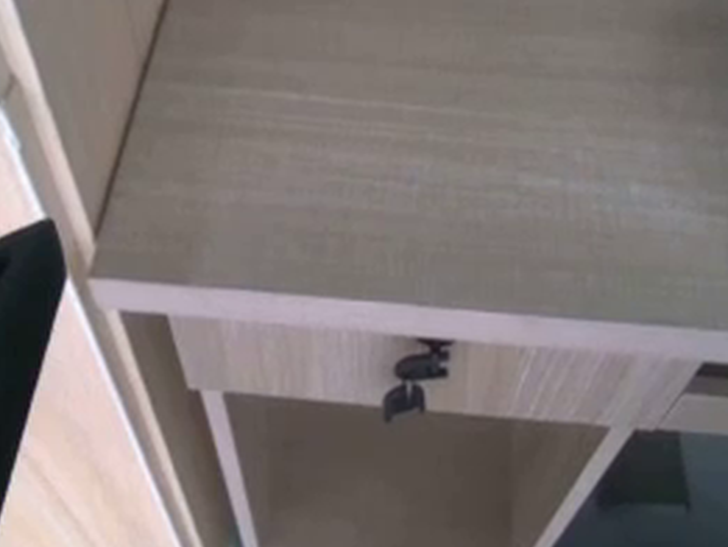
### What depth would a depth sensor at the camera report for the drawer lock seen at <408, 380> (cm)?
roughly 48.6 centimetres

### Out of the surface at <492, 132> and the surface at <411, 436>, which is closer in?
the surface at <492, 132>

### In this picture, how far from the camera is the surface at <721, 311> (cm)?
roughly 44.5 centimetres

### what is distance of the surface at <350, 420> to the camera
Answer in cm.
roughly 105.1 centimetres

